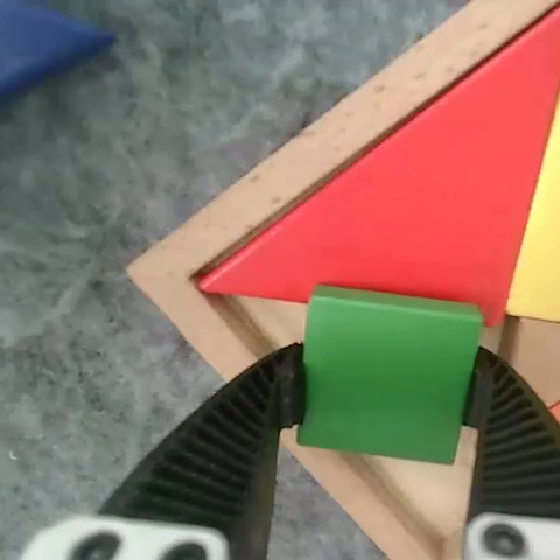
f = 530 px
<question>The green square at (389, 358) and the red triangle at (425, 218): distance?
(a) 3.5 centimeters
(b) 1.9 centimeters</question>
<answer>(a) 3.5 centimeters</answer>
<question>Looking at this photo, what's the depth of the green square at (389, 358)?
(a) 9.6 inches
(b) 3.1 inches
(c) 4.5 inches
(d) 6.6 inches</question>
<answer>(c) 4.5 inches</answer>
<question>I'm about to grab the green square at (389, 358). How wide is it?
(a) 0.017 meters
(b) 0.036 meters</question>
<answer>(b) 0.036 meters</answer>
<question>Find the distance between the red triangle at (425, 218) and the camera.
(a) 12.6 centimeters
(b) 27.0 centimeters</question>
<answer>(a) 12.6 centimeters</answer>
